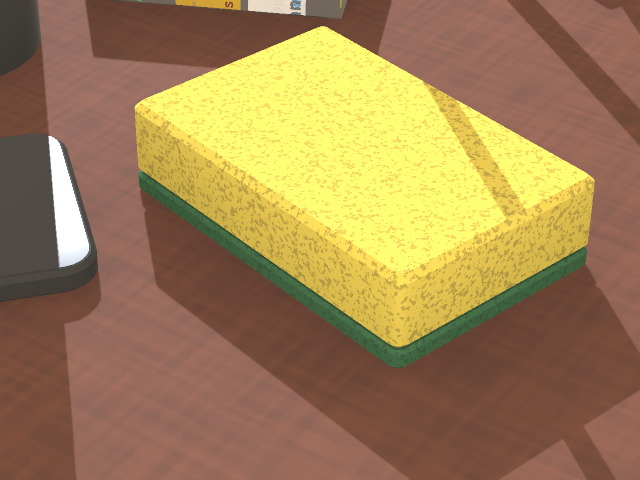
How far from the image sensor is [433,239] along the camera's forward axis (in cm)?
46.6

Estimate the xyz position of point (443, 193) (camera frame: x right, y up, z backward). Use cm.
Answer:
(3.3, 1.2, -48.3)

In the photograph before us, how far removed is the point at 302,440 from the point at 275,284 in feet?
0.207

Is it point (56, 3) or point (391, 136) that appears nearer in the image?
point (391, 136)

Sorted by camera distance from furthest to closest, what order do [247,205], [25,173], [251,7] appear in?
[251,7], [25,173], [247,205]

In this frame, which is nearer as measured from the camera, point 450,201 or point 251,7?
point 450,201

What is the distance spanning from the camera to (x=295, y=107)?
0.518 metres

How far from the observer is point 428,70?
0.595 m

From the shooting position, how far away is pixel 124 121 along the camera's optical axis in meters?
0.568

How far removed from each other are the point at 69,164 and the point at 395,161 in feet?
0.336

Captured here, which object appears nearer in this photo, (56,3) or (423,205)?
(423,205)

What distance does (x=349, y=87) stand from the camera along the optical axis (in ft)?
1.731

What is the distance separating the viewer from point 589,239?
51.8 centimetres

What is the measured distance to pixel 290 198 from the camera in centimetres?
48.0

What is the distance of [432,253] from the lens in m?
0.461

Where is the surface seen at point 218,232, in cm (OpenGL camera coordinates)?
(-2.9, 0.2, -51.0)

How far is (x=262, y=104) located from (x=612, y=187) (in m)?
0.108

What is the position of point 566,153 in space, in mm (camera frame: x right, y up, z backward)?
(76, 27, -555)

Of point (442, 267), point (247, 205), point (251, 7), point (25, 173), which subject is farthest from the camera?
point (251, 7)

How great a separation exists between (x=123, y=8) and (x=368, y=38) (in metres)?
0.087

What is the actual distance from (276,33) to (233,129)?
0.374 ft

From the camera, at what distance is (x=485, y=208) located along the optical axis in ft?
1.566

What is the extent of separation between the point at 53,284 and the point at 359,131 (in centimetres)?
9.5
